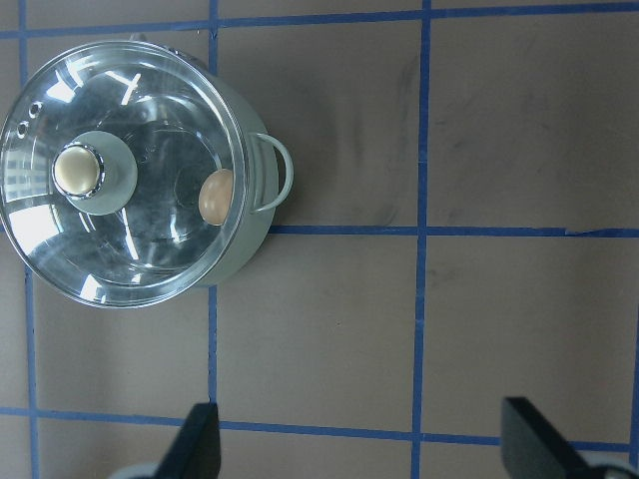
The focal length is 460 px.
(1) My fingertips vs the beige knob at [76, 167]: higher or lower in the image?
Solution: lower
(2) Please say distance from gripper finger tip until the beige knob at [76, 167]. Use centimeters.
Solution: 31
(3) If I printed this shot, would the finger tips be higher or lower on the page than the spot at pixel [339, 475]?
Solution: higher
